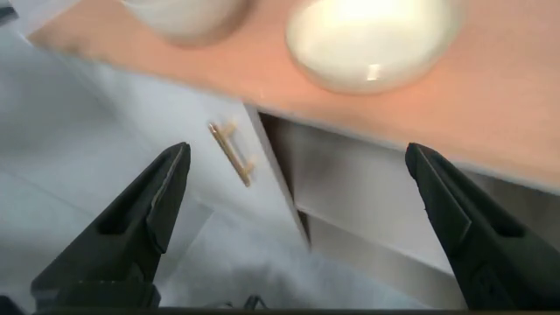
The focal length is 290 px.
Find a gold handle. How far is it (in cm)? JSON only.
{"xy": [220, 134], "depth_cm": 36.8}
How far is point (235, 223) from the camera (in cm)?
104.4
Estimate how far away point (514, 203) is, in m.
0.509
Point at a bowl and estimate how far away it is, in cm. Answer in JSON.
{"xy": [366, 44], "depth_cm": 27.4}
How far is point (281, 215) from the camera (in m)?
0.631
